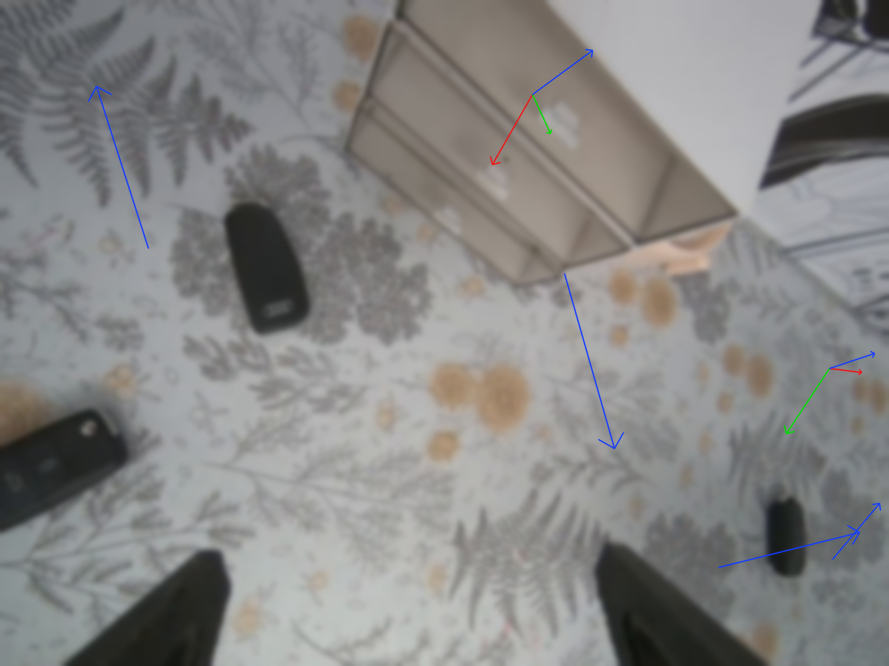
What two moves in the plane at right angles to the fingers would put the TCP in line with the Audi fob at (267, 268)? Roughly 74mm left and 28mm up.
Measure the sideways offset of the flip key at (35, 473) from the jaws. Best guess: 170mm left.
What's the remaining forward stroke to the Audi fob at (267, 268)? The Audi fob at (267, 268) is 142mm ahead.
